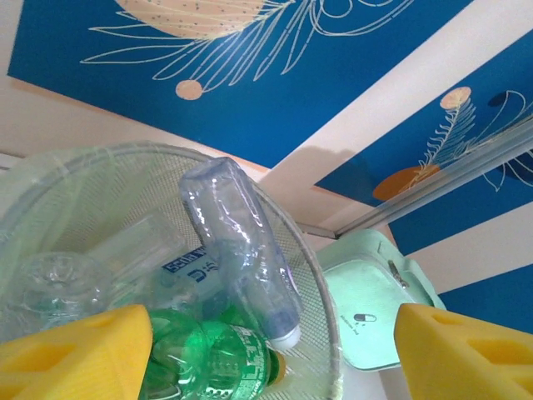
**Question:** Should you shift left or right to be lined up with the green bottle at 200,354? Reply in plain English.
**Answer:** In the photo, the green bottle at 200,354 is found to the left of the gripper.

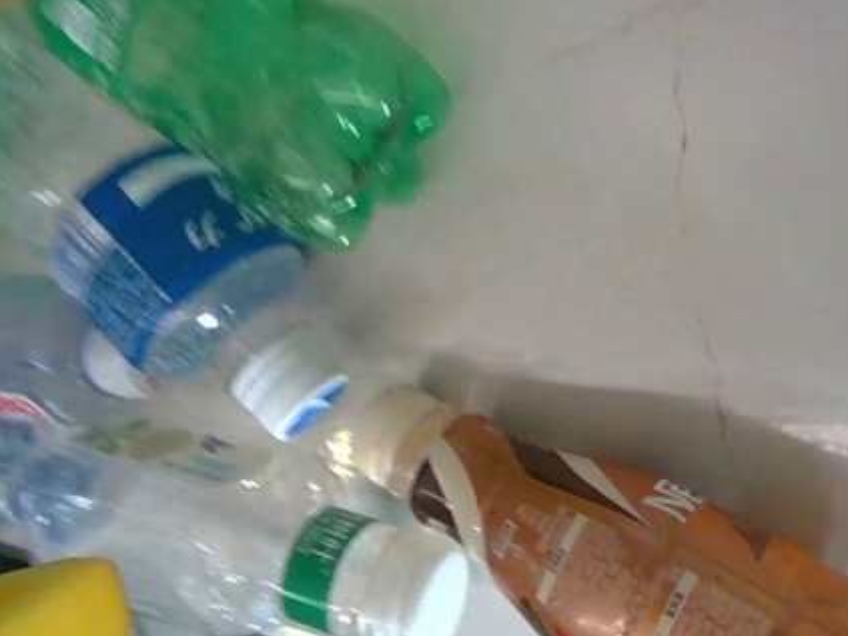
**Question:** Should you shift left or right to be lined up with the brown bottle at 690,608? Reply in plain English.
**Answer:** In the photo, the brown bottle at 690,608 is found to the right of the gripper.

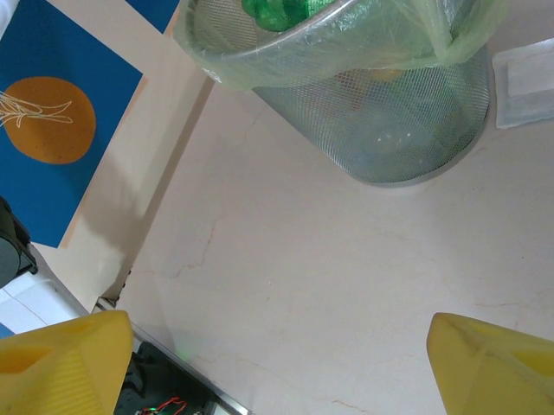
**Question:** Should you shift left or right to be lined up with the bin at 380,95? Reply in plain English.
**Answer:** In the photo, the bin at 380,95 is found to the right of the gripper.

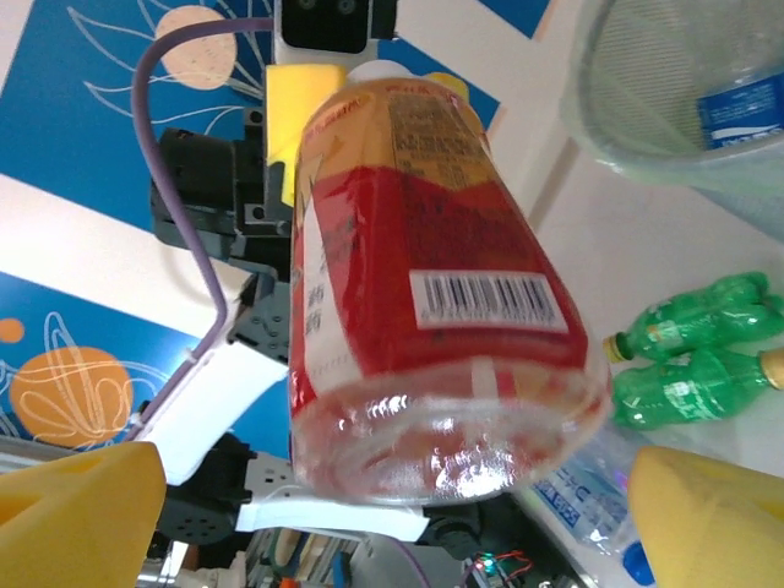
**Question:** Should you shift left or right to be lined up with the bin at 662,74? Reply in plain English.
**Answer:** In the photo, the bin at 662,74 is found to the right of the gripper.

